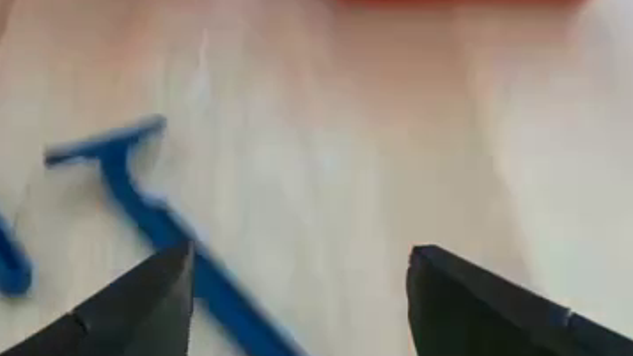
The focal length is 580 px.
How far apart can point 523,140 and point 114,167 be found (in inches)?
6.08

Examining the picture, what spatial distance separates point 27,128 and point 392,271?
0.432ft

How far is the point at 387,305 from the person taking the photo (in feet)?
0.593

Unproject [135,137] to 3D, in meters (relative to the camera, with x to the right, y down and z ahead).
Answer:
(-0.062, -0.014, 0.190)

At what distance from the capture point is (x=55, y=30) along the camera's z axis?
8.35 inches

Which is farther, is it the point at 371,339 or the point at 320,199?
the point at 320,199

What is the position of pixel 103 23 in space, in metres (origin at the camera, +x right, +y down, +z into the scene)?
(-0.086, -0.062, 0.220)

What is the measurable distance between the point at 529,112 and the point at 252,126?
0.113 meters

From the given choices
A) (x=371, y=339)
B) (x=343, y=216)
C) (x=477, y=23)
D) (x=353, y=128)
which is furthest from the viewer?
(x=477, y=23)

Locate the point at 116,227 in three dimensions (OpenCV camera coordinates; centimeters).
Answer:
(-6.3, 1.6, 17.4)

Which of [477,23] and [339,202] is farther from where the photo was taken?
[477,23]

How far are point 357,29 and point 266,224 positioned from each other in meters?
0.106

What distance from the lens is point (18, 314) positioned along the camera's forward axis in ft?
0.500

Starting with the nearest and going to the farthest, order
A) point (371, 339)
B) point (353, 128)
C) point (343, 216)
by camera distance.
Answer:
point (371, 339) < point (343, 216) < point (353, 128)

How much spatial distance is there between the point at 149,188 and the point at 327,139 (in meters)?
0.067

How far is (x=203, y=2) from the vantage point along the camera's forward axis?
0.238 meters

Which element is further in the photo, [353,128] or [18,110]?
[353,128]

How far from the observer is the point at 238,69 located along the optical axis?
0.222 meters

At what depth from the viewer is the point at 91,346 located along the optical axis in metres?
0.062

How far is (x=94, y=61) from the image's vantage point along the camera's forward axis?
0.208 meters

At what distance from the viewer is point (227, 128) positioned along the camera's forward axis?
0.205 metres

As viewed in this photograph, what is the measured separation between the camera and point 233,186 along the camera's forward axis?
192 mm

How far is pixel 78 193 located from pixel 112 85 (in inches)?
1.88
